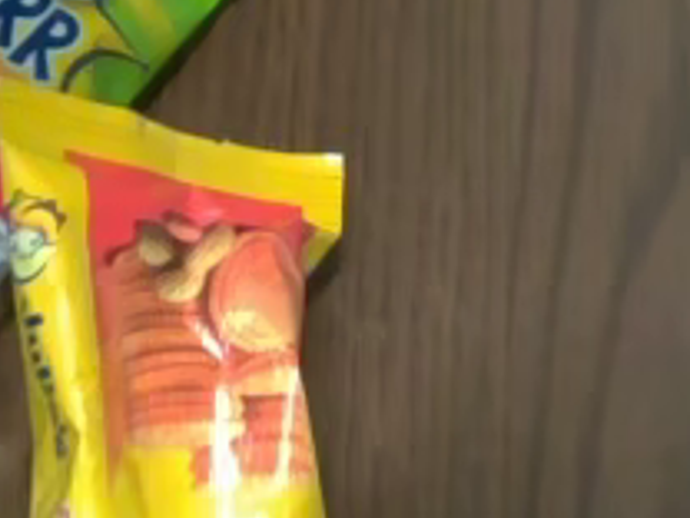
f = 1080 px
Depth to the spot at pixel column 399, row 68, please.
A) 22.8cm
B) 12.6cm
A
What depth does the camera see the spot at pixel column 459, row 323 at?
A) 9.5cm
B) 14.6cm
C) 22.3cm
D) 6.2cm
C
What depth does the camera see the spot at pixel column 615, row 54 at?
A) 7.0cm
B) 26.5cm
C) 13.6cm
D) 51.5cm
B
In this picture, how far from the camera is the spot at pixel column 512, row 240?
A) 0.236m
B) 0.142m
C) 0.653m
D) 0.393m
A
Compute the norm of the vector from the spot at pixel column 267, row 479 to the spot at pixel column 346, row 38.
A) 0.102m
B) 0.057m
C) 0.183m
A
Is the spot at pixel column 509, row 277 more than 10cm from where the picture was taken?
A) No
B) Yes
B
